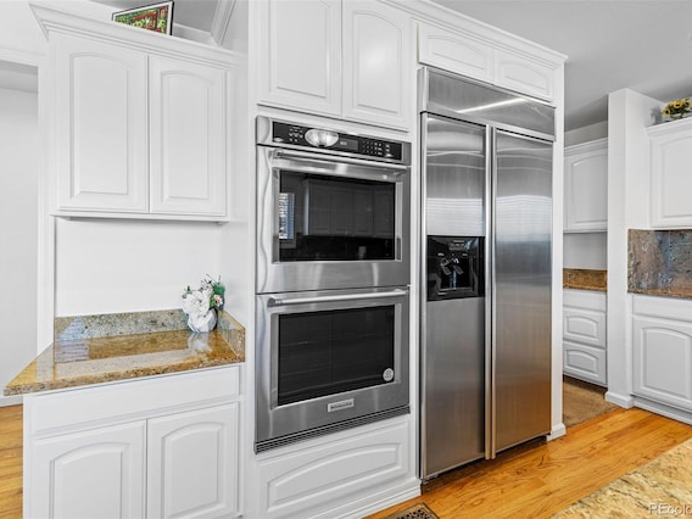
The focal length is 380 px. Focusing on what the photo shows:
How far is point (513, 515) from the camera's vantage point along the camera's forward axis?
197cm

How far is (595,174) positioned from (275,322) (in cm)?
369

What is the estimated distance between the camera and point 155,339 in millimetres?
2001

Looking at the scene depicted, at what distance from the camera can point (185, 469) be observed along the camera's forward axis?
161cm

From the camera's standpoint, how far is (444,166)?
2.12 metres

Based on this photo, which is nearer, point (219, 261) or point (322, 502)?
point (322, 502)

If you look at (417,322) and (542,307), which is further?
(542,307)

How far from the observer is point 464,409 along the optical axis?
2.23 meters

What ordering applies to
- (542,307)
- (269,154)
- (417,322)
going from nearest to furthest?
(269,154), (417,322), (542,307)

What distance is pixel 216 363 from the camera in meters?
1.64

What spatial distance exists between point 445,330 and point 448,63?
1.49 m

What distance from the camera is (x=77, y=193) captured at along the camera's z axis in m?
1.72

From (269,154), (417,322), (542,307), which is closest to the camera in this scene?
(269,154)

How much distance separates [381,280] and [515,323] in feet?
3.45

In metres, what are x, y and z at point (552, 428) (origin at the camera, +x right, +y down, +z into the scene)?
(1.46, 1.20, 2.73)

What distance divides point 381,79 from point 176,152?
1118mm

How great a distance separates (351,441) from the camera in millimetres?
1884

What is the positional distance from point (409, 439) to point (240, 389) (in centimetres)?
97

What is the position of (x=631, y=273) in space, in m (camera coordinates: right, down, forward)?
(2.45, 0.12, 3.33)

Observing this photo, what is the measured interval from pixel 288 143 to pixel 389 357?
1171 millimetres

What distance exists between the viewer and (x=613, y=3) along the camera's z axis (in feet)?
6.99

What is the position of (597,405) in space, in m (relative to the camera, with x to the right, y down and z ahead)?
(2.17, 1.26, 3.34)

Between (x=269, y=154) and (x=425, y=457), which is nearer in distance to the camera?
(x=269, y=154)
